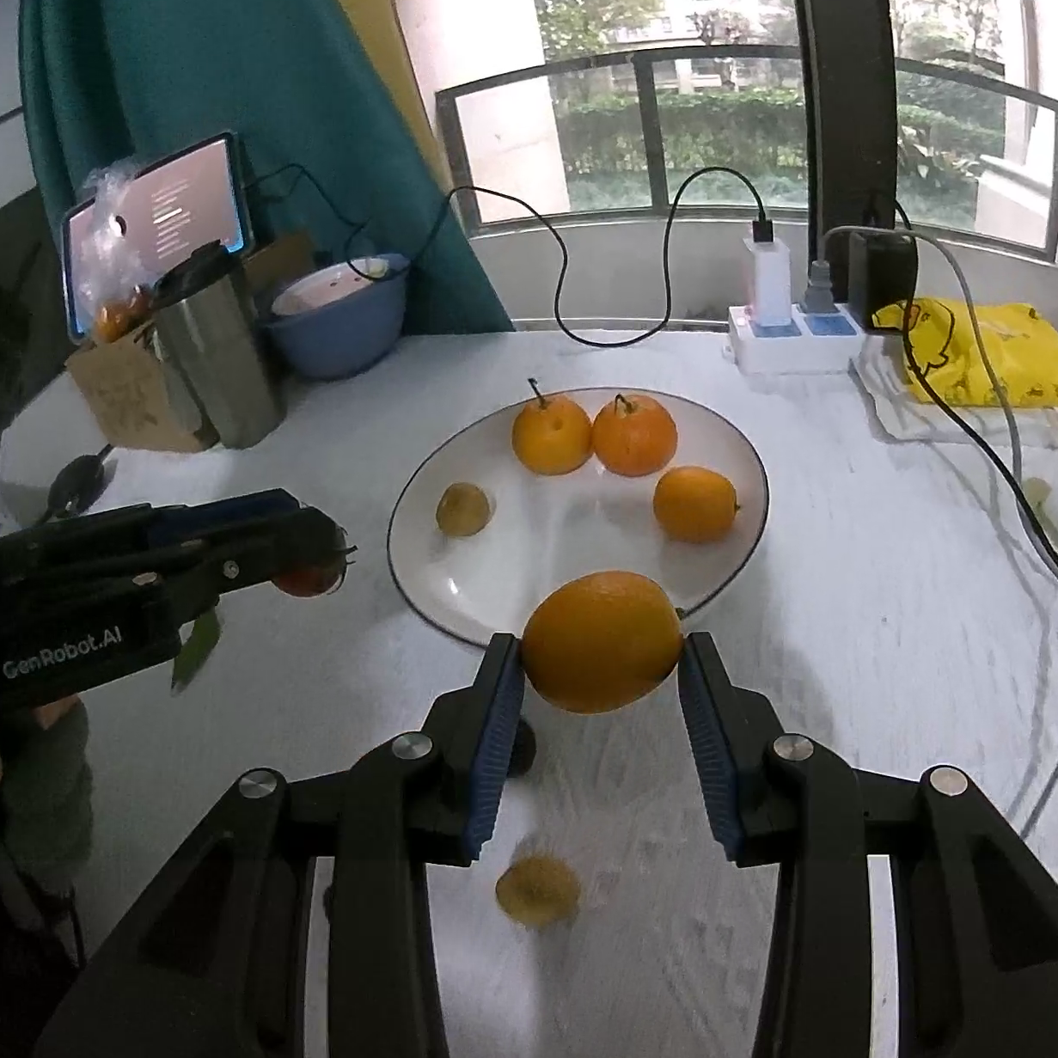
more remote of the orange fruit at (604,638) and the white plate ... white plate
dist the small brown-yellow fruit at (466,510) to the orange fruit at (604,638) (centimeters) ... 16.3
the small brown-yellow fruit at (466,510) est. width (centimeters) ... 2.7
